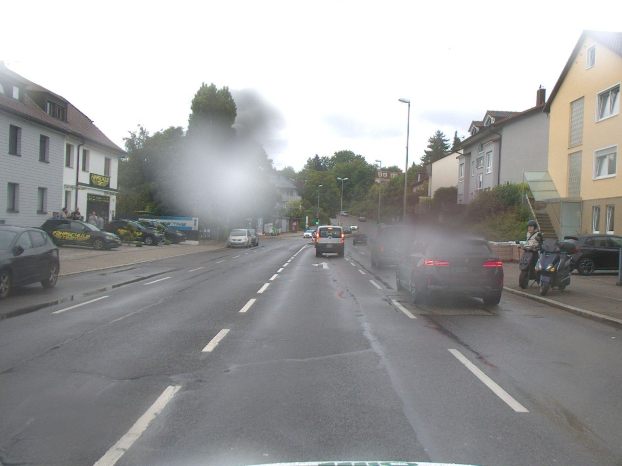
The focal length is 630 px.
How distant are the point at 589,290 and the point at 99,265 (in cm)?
1780

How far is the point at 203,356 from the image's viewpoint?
7.67 meters

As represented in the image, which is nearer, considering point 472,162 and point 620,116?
point 620,116

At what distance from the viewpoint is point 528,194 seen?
40277 mm

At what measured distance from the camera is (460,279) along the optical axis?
1250 cm

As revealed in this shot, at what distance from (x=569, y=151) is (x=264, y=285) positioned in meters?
24.3

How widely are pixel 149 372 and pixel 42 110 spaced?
120ft

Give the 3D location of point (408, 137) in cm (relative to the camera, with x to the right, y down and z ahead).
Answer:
(675, -633, 4325)

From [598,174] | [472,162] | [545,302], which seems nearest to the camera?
[545,302]

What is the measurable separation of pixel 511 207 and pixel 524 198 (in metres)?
0.93

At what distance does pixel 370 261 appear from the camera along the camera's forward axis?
1271 inches

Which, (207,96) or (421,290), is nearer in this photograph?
(421,290)

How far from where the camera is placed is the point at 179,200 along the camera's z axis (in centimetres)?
5460

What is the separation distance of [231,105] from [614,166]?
44.0m

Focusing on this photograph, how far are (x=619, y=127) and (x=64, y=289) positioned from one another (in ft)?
82.4

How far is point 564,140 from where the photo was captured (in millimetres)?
35519

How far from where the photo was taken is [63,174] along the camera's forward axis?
129ft

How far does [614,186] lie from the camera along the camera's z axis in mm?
29178

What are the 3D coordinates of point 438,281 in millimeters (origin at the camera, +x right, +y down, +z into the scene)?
(2576, 938, 12574)

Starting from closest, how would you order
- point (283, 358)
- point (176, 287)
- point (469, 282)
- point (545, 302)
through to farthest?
1. point (283, 358)
2. point (469, 282)
3. point (545, 302)
4. point (176, 287)

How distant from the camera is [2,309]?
474 inches

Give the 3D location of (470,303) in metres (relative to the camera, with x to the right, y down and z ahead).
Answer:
(3.21, 1.35, 12.57)

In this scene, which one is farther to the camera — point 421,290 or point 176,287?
point 176,287
